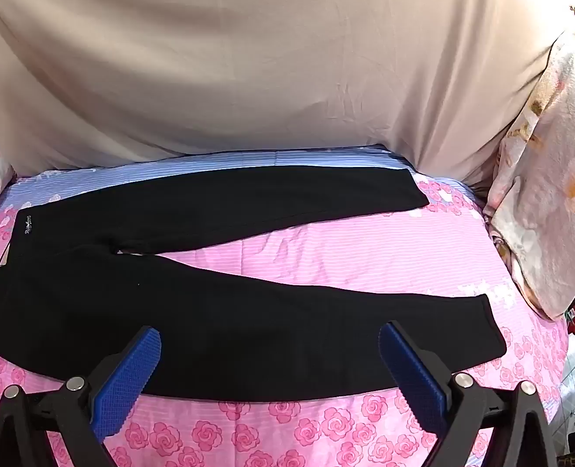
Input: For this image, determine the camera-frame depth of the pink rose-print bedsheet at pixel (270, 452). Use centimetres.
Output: I'd estimate 21.0 cm.
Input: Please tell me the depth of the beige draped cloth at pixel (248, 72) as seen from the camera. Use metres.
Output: I'd estimate 0.348 m.
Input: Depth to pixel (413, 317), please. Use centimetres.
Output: Looks like 33.8 cm.
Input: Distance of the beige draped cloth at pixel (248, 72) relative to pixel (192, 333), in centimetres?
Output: Looks like 37.4 cm.
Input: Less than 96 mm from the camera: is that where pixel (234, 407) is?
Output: No
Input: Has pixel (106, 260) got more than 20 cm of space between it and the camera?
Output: Yes
